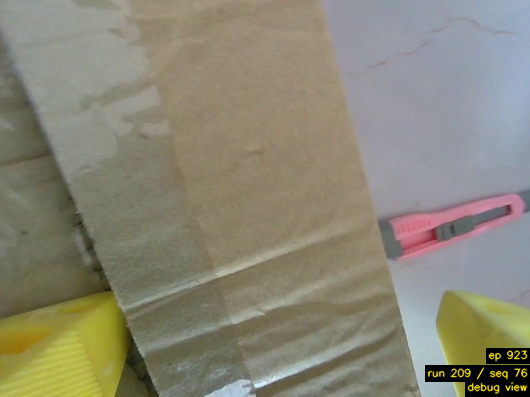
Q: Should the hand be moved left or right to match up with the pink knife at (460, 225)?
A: Right
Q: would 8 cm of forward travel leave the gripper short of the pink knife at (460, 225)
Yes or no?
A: Yes
